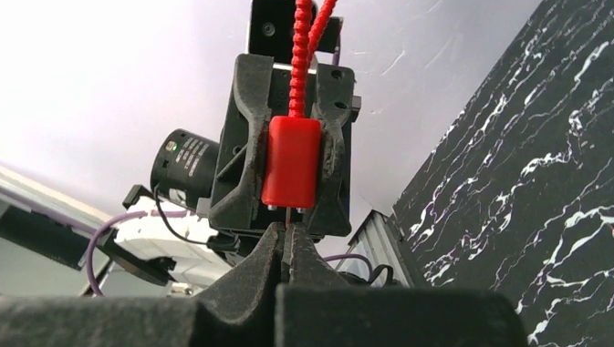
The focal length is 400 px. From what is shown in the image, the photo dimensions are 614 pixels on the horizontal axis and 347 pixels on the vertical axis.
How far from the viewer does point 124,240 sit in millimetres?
458

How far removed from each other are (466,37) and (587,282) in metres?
0.495

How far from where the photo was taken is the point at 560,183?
1.400 ft

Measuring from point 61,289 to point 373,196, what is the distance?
3.036 m

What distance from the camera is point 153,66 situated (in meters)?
0.707

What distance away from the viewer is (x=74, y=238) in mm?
906

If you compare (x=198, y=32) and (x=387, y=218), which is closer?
(x=198, y=32)

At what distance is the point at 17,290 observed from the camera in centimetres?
278.9

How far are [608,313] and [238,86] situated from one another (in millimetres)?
342

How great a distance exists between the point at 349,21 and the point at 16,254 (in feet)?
10.991

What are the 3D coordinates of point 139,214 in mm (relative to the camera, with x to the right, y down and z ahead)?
(-196, 48, 459)

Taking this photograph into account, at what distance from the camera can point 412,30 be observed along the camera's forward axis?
2.295 ft

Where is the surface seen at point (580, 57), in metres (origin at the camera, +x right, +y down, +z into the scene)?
(0.344, -0.146, 0.496)

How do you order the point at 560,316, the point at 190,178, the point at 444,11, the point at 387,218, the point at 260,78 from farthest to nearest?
the point at 387,218, the point at 444,11, the point at 560,316, the point at 190,178, the point at 260,78

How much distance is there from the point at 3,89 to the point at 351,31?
0.636 m

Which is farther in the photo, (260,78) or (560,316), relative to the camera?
(560,316)

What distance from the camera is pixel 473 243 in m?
0.505

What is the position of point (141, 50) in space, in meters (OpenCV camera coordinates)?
(-0.290, -0.216, 0.697)

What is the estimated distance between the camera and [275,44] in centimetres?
25.6

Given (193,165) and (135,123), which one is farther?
(135,123)

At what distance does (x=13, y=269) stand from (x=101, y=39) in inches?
118.20

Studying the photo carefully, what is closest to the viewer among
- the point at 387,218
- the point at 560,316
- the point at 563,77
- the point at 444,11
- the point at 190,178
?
the point at 190,178

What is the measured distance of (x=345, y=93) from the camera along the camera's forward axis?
8.52 inches
